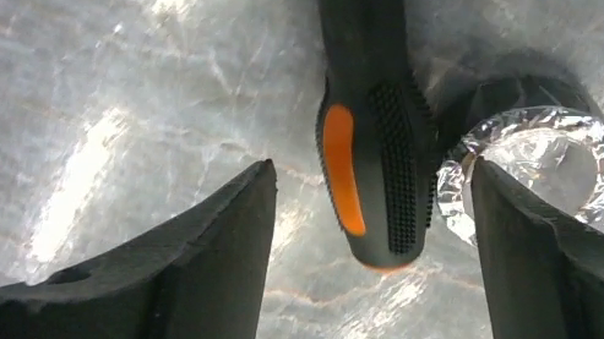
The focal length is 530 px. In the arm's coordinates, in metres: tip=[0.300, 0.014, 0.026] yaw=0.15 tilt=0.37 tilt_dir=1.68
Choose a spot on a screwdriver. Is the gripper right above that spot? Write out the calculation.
Screwdriver: pixel (374, 136)
Spot straight below the gripper: (373, 174)
Error right in the image: about 0.001 m
Error up in the image: about 0.019 m
Image right, in the arm's axes = (cos(yaw), sin(yaw)) = (cos(0.15), sin(0.15)) = (0.989, 0.149)
Image up, in the arm's axes = (-sin(yaw), cos(yaw)) = (-0.149, 0.989)
Move = error right * image right + error up * image up = 0.001 * (0.989, 0.149) + 0.019 * (-0.149, 0.989) = (-0.002, 0.019) m
Goal = tip + move = (0.300, 0.014) + (-0.002, 0.019) = (0.298, 0.033) m
Distance to move = sqrt((-0.002)^2 + 0.019^2) = 0.019 m
Lined up (within 0.02 m)? 0.019 < 0.02, so yes
